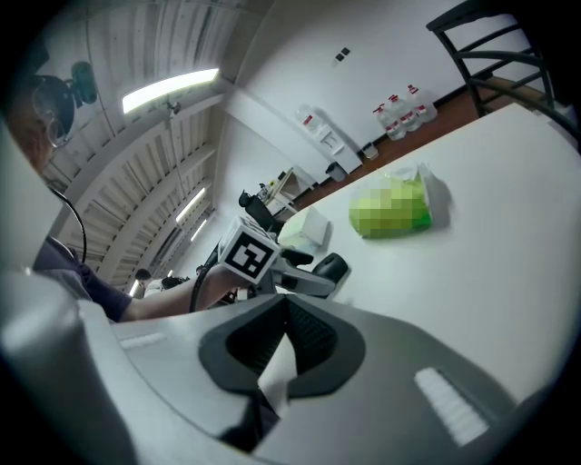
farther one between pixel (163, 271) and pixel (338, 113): Pixel (163, 271).
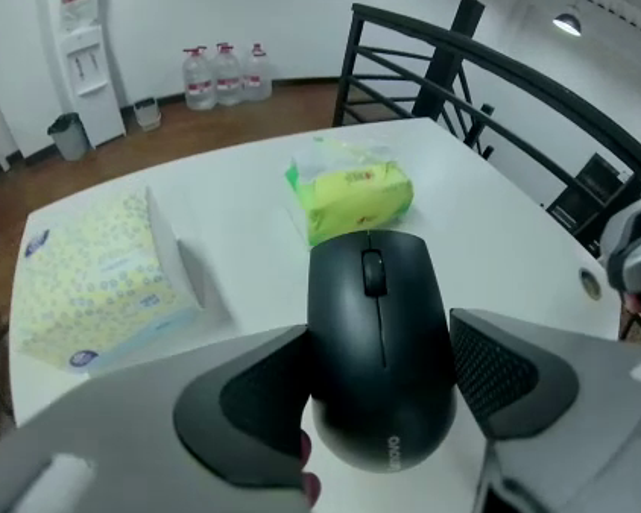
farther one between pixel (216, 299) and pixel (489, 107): Pixel (489, 107).
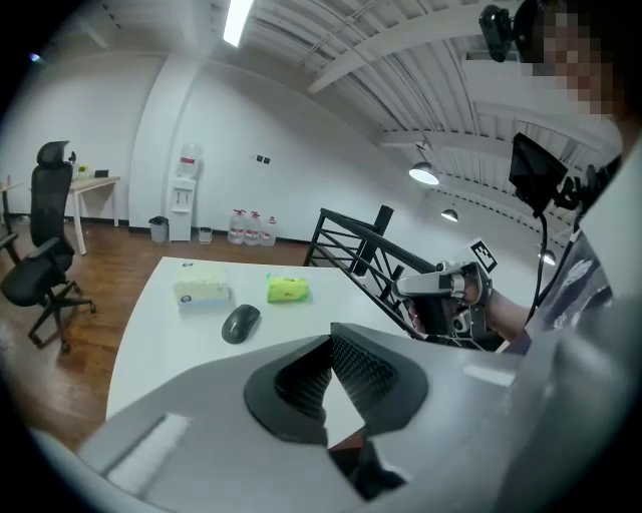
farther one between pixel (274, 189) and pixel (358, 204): Pixel (358, 204).
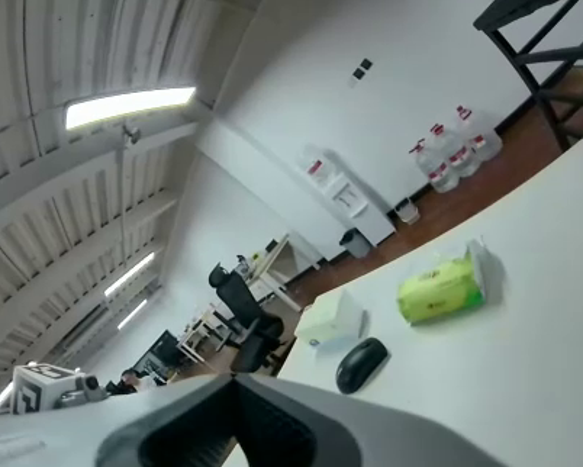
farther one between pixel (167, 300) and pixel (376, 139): Pixel (167, 300).
